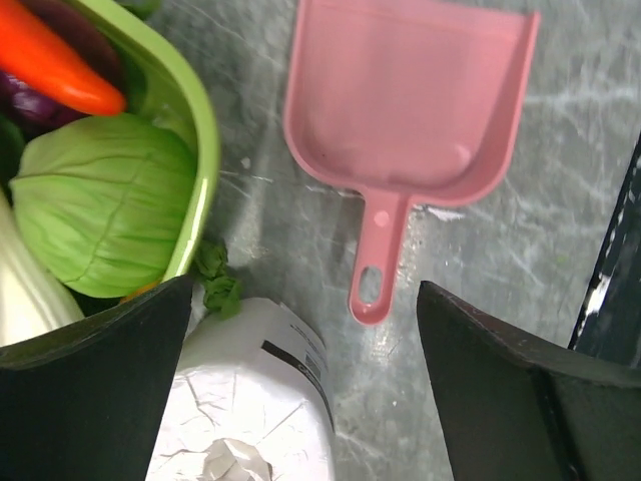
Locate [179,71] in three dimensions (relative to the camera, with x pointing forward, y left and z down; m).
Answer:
(0.176, 0.063, -0.078)

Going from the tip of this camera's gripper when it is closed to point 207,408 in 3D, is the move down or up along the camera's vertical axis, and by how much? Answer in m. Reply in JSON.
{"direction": "down", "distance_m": 0.058}

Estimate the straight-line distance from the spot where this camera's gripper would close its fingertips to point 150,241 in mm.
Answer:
89

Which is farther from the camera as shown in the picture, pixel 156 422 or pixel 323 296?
pixel 323 296

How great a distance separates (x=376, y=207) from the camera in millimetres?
237

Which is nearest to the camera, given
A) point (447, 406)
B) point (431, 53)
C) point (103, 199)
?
point (447, 406)

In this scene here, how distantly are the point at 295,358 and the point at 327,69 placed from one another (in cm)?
17.8

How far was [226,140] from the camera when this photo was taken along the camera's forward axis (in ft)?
0.855

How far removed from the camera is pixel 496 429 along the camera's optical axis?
81 mm

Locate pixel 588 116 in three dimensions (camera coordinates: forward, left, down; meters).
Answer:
(0.256, -0.178, -0.084)

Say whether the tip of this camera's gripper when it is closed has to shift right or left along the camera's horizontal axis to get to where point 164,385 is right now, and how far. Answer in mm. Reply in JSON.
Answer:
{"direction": "left", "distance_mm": 44}

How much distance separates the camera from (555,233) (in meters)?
0.273

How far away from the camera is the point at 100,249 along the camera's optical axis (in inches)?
7.08

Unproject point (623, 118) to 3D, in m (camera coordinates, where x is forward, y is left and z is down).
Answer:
(0.256, -0.201, -0.082)

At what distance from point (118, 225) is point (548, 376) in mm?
178

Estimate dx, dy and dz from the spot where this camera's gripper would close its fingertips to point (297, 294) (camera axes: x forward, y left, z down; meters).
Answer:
(0.133, 0.009, 0.019)

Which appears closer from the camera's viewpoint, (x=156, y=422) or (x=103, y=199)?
(x=156, y=422)

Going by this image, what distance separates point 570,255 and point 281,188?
20.9 centimetres

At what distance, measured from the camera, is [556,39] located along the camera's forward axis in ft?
0.810

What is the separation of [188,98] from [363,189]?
0.108 m

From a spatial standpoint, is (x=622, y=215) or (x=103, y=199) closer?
(x=103, y=199)

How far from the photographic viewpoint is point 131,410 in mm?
104

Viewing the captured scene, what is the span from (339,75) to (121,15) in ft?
0.421

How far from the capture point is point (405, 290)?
28.1 cm

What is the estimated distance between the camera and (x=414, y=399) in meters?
0.299

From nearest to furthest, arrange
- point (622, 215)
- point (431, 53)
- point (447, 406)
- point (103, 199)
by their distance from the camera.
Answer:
point (447, 406) < point (103, 199) < point (431, 53) < point (622, 215)
